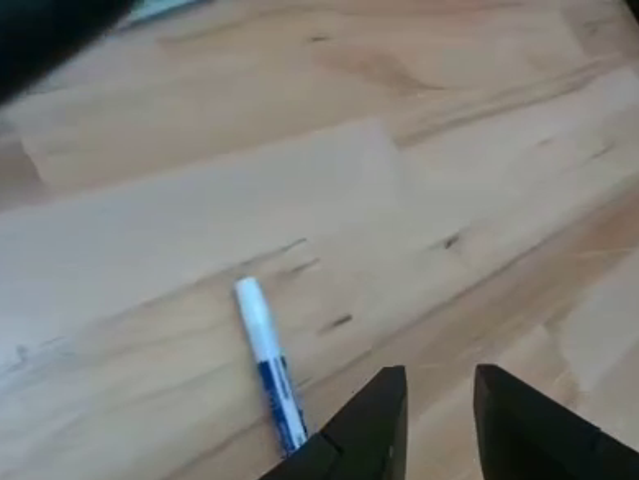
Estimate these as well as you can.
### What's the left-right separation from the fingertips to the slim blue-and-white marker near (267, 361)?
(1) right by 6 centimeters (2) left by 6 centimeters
2

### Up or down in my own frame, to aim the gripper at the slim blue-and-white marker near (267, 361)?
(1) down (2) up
1

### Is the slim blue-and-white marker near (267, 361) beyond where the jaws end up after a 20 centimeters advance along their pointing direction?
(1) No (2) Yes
1

